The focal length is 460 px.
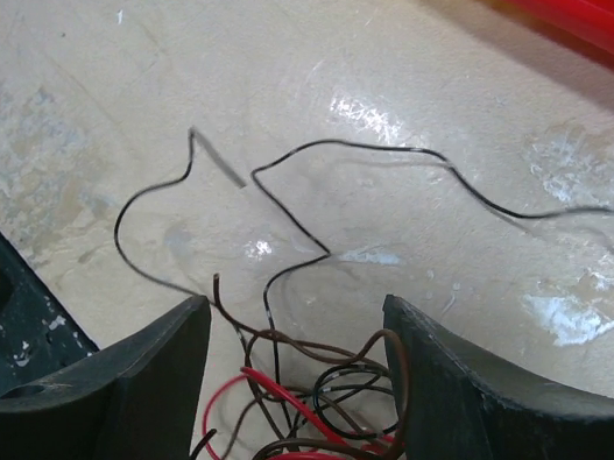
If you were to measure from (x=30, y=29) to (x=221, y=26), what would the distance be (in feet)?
0.470

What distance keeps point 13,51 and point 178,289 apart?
201 millimetres

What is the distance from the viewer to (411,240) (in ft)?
0.569

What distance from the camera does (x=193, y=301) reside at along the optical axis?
0.453ft

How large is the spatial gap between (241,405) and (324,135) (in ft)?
0.390

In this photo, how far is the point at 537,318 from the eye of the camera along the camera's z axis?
15.3cm

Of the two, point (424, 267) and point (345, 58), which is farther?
point (345, 58)

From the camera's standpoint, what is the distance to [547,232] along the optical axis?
156 mm

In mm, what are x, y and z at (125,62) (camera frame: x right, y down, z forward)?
(-97, -90, 247)

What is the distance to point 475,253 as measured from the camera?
0.164 m

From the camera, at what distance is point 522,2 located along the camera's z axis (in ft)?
0.483

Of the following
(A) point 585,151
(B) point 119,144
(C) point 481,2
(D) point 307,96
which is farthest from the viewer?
(B) point 119,144

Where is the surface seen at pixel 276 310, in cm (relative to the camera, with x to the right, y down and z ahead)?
(-1.3, 3.4, 19.0)

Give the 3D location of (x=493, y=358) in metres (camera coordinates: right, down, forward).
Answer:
(0.038, 0.026, 0.093)

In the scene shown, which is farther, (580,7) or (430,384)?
(580,7)

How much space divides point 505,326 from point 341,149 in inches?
3.61

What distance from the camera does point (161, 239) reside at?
21.9cm

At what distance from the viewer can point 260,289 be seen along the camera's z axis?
0.639 ft

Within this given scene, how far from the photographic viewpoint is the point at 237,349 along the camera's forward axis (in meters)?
0.195

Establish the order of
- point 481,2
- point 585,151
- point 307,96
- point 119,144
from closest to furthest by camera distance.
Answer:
1. point 585,151
2. point 481,2
3. point 307,96
4. point 119,144

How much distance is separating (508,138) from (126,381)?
148mm

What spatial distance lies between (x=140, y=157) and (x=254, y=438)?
14.6 cm

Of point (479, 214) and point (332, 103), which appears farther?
point (332, 103)
